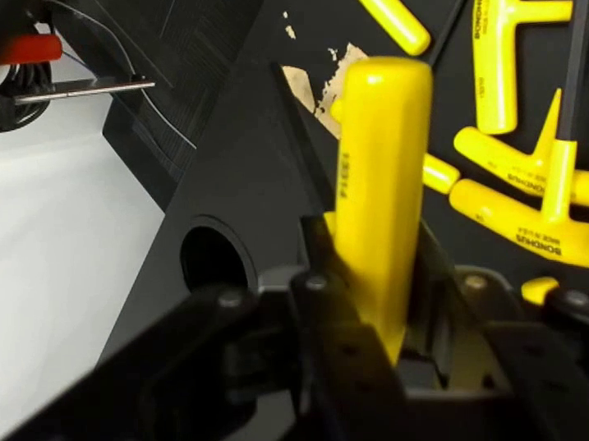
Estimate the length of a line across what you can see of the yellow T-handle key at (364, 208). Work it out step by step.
Real span ≈ 2.0 cm
Edge pixels: (335, 206), (420, 213)
Apparent span = √((420 − 335)² + (213 − 206)²) = 85 px
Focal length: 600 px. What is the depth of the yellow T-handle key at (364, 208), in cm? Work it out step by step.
Distance from the camera = focal length × real span ÷ apparent span = 600 × 2.0 ÷ 85 = 14.1 cm
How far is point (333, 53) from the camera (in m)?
0.33
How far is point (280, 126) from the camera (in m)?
0.37
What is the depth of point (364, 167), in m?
0.14
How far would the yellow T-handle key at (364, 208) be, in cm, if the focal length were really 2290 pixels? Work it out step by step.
Distance from the camera = focal length × real span ÷ apparent span = 2290 × 2.0 ÷ 85 = 53.9 cm
